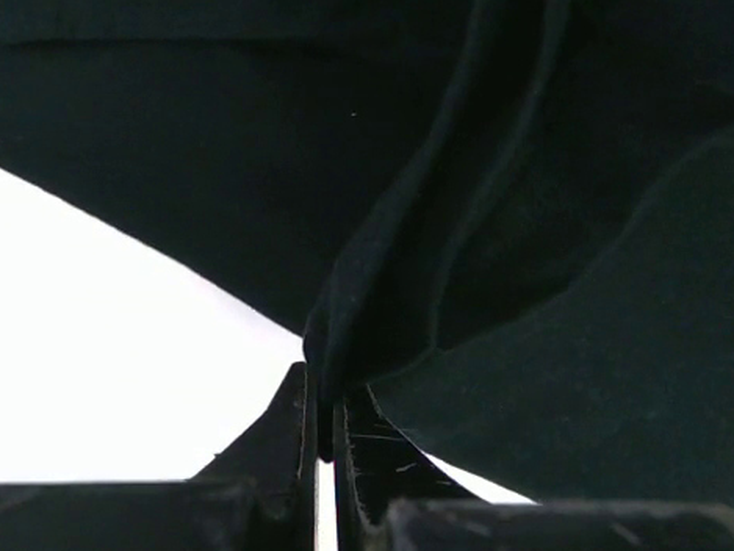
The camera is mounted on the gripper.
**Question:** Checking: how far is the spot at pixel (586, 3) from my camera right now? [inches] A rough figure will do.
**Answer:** 7 inches.

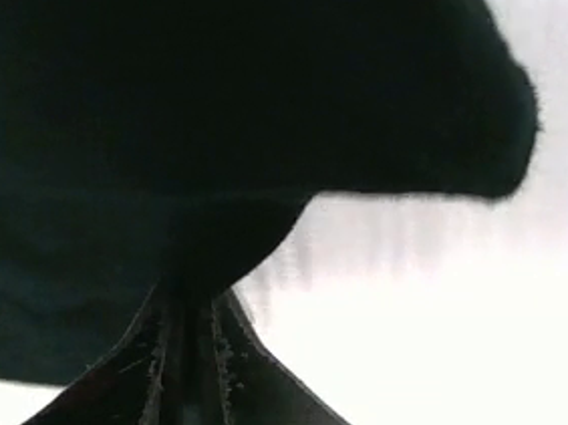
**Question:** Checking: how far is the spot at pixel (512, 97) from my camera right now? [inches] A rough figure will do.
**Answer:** 5 inches.

